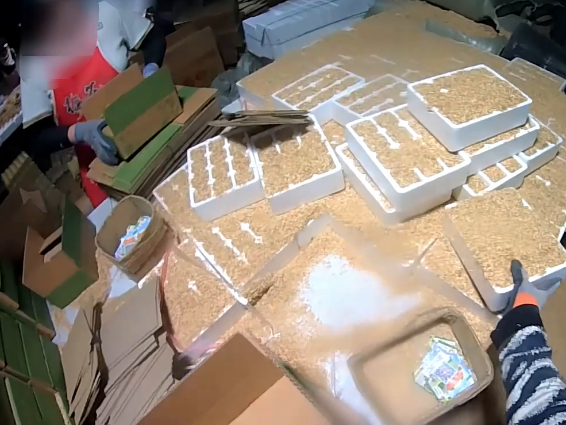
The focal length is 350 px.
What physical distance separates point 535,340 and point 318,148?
63.6 centimetres

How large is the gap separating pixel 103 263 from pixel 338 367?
80.6 centimetres

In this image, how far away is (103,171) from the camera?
1.087 meters

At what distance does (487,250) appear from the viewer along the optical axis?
0.561 m

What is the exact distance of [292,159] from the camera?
852 millimetres

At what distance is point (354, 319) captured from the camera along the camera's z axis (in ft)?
2.414

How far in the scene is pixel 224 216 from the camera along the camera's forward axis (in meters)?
0.909

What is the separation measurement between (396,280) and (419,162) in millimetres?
260

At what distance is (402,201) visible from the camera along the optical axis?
26.47 inches

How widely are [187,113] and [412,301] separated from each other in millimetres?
886

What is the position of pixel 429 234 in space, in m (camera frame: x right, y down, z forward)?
(0.320, 0.044, 0.729)

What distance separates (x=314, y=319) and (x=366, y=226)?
0.237 metres

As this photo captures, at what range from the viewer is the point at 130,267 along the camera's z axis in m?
0.889

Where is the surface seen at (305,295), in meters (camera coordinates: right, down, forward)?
(0.049, 0.190, 0.800)

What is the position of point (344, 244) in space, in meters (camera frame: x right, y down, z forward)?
(0.149, 0.078, 0.853)

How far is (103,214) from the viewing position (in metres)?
1.204

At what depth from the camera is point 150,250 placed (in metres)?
0.912

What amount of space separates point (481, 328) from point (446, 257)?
0.572ft
